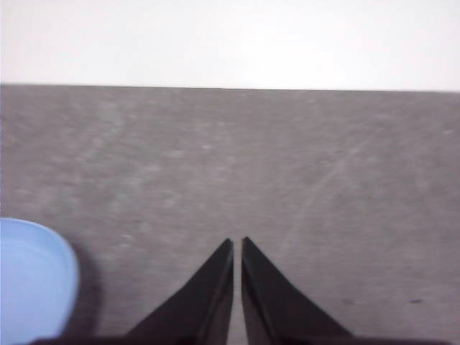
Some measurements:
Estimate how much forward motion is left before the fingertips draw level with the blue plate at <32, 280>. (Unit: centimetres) 10.8 cm
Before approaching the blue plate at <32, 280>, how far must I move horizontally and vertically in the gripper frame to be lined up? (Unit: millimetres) left 164 mm, down 105 mm
